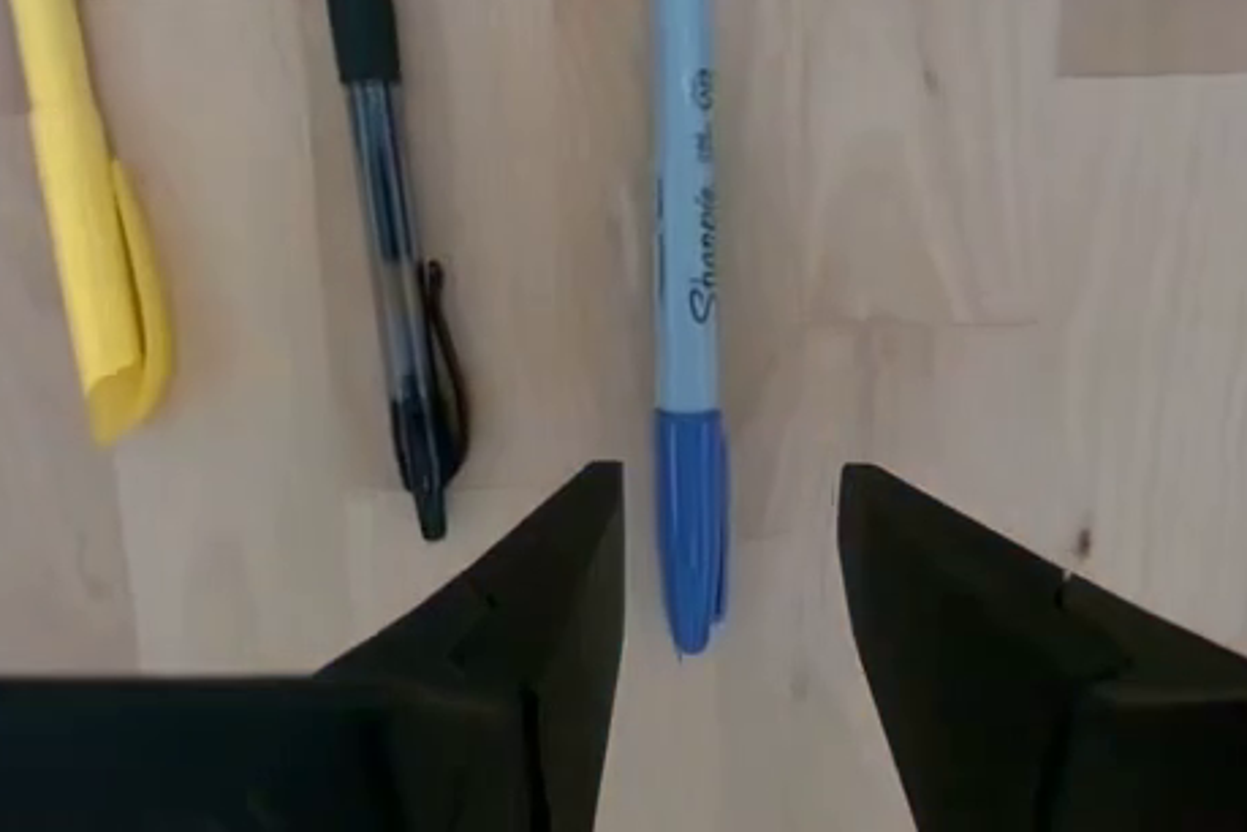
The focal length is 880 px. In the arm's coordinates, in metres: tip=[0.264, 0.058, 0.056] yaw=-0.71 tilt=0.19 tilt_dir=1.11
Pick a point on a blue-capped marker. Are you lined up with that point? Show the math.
Blue-capped marker: pixel (688, 409)
Spot straight below the gripper: (714, 393)
Gap right in the image ~ -0.005 m
Gap up in the image ~ -0.004 m
Image right, in the arm's axes = (cos(yaw), sin(yaw)) = (cos(-0.71), sin(-0.71)) = (0.758, -0.652)
Image up, in the arm's axes = (-sin(yaw), cos(yaw)) = (0.652, 0.758)
Move = gap right * image right + gap up * image up = -0.005 * (0.758, -0.652) + (-0.004) * (0.652, 0.758) = (-0.006, 0.000) m
New position = tip + move = (0.264, 0.058) + (-0.006, 0.000) = (0.258, 0.058) m
Length of the move = sqrt((-0.006)**2 + 0.000**2) = 0.006 m
Lined up (within 0.02 m)? 0.006 < 0.02, so yes
